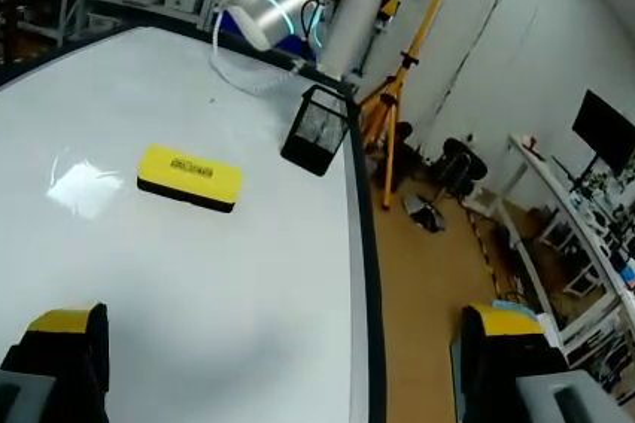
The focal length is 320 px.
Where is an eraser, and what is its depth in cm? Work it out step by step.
Pixel: (190, 177)
Endpoints: (183, 200), (194, 158)
Size in pixels = √((194 - 183)² + (200 - 158)²) = 43 px
True size ≈ 4.6 cm
Depth = focal length · true size / size in pixels = 320 · 4.6 / 43 = 34.2 cm
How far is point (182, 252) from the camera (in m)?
0.269
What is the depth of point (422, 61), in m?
2.347
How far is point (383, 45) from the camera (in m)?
2.298
